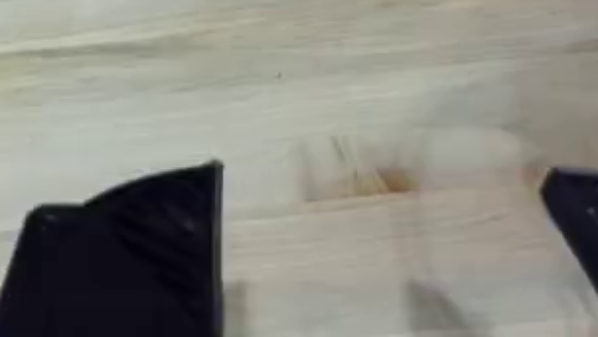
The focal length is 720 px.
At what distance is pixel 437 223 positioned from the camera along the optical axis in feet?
1.633

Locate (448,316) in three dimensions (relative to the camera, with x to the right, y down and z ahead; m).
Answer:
(0.094, 0.094, 0.479)

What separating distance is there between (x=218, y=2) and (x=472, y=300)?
28.0cm

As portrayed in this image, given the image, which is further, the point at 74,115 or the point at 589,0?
the point at 589,0

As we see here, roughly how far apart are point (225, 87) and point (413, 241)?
6.70 inches

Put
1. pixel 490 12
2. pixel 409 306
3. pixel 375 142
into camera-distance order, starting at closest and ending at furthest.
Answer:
pixel 409 306 < pixel 375 142 < pixel 490 12

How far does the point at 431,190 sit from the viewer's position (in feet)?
1.655

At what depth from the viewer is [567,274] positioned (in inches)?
19.33

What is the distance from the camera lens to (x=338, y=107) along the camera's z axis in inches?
20.51

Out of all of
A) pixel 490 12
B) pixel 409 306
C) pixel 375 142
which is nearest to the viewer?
pixel 409 306

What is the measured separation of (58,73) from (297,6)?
0.188 m

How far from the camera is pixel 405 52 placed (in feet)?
1.760

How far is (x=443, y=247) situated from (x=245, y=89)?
17.5 cm

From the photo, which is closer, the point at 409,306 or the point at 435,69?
the point at 409,306

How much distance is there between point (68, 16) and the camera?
53.6 cm

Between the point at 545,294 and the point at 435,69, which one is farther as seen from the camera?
the point at 435,69

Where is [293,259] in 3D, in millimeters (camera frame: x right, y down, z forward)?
(-5, 60, 486)

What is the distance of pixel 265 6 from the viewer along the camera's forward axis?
0.544m

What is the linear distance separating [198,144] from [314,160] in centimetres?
8.3

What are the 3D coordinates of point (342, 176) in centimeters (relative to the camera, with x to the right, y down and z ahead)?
(2.9, 0.5, 50.5)

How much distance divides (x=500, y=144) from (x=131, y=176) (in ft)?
0.846

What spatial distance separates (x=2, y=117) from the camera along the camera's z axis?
0.508 m

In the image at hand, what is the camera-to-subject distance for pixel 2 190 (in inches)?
19.32
